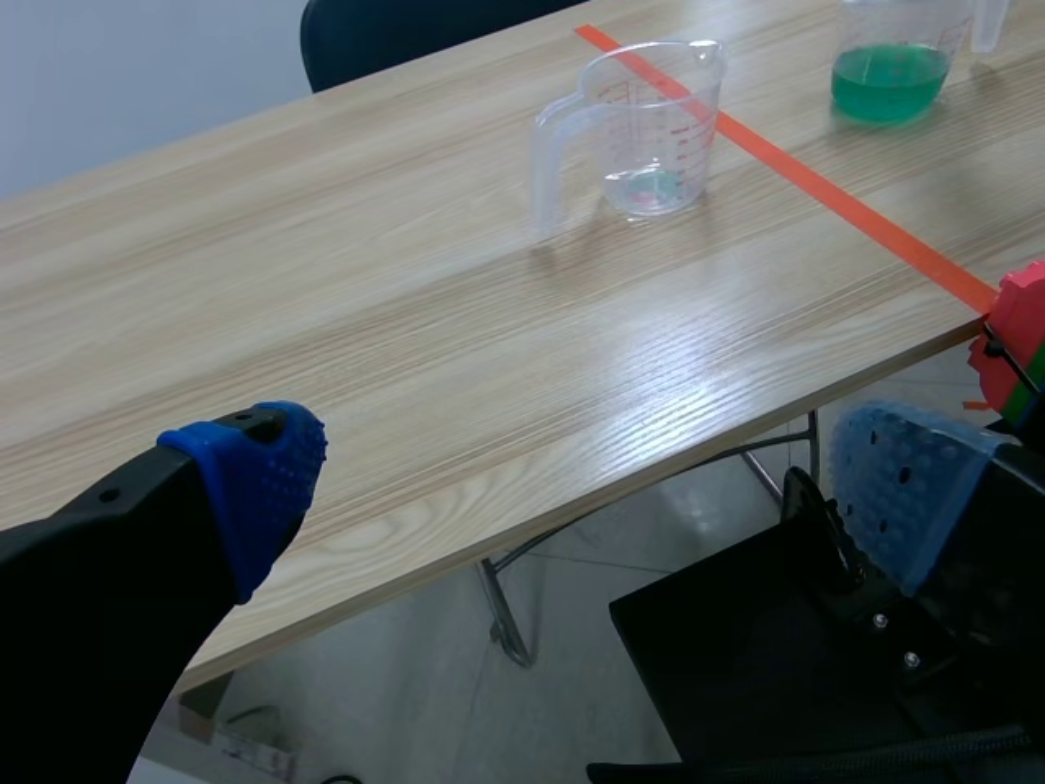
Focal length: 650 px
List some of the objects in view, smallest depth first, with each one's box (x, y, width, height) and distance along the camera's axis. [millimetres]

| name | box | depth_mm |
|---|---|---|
| orange tape strip | [576, 24, 422, 291] | 353 |
| clear plastic measuring cup | [532, 41, 193, 197] | 379 |
| clear plastic measuring cup | [831, 0, 178, 122] | 440 |

